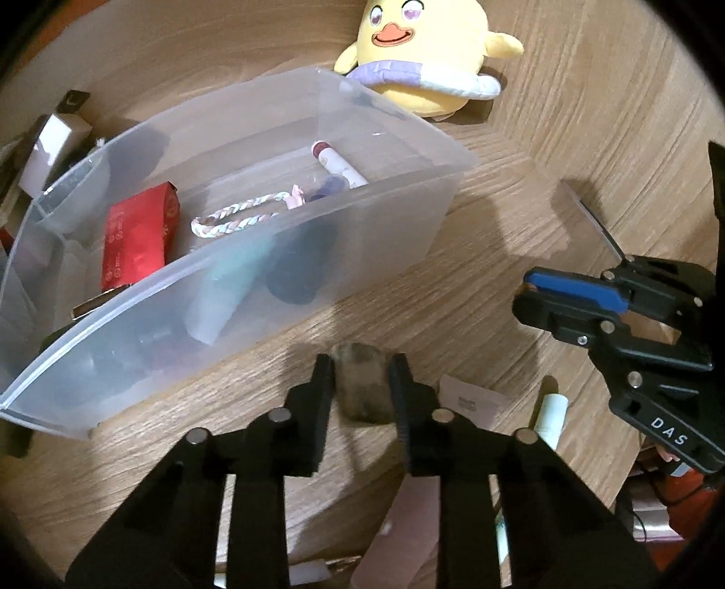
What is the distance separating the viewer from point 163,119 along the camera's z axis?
0.409 ft

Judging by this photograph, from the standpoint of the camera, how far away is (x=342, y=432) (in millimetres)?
114

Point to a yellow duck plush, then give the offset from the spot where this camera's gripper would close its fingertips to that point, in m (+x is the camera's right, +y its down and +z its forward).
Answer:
(426, 59), offset (0.057, -0.241, 0.046)

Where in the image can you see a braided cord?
(236, 218)

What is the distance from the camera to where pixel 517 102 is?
0.229m

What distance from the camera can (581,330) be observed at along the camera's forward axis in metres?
0.090

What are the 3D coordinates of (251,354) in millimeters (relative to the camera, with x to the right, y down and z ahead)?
(-55, 31, 130)

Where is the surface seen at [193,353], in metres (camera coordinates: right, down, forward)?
(-0.075, 0.027, 0.106)

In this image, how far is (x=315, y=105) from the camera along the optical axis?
0.189m

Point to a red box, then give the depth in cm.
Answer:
[136,236], 13.0 cm

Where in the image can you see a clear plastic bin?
[317,254]

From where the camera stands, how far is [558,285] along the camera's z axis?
11.1cm

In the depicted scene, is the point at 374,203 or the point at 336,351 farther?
the point at 336,351

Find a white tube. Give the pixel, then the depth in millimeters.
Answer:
(551, 419), 106 millimeters

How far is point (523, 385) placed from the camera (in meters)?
0.129

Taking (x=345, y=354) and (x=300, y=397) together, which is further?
(x=345, y=354)

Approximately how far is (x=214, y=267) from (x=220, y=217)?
0.121 meters

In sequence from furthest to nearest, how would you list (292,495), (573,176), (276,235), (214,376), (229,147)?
(573,176) → (229,147) → (214,376) → (292,495) → (276,235)

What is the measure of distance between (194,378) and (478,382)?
147 millimetres

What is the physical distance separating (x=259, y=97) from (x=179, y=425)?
0.218 metres

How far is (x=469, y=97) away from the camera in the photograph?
188 millimetres

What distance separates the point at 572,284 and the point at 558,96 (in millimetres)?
242
